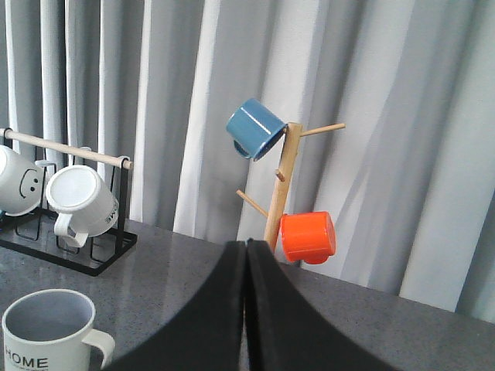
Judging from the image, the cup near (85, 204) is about 0.113 meters long.
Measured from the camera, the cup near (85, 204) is 0.543 meters away.
